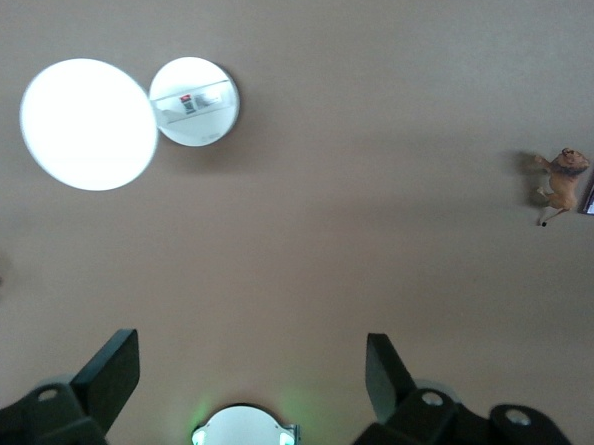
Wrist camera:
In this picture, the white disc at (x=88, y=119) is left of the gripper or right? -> left
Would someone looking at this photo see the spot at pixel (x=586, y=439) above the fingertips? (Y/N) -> N
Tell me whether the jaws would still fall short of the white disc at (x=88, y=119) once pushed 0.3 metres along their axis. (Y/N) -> N
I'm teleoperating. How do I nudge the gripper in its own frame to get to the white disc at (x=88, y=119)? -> left: 0.159 metres / up: 0.126 metres / forward: 0.193 metres
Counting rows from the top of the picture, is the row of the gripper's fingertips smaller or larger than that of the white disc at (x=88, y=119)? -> larger
